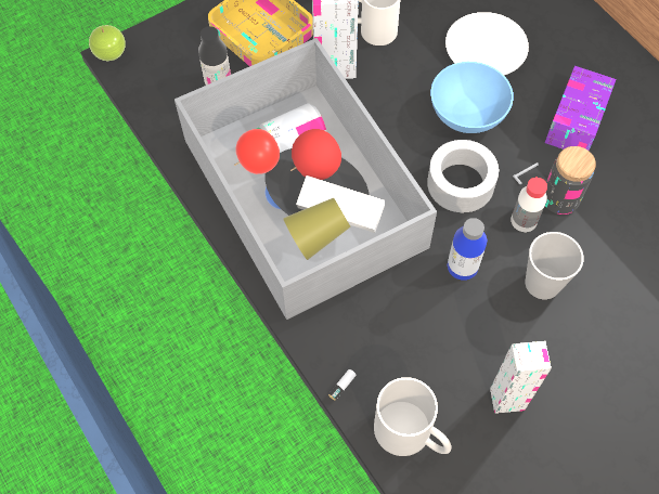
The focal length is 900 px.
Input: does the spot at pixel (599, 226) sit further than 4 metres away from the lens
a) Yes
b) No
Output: b
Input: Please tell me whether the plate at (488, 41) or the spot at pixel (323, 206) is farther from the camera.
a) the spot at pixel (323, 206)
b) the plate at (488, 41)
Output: b
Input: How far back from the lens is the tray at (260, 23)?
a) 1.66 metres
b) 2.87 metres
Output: a
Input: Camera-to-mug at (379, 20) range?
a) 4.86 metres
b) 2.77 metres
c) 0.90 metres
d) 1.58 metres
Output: d
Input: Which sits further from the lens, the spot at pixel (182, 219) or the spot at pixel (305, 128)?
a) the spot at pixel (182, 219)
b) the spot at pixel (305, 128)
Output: a
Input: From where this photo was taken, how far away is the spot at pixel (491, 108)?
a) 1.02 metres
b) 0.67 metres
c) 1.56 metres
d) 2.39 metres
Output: c
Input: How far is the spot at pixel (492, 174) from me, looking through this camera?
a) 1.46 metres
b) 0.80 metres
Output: a
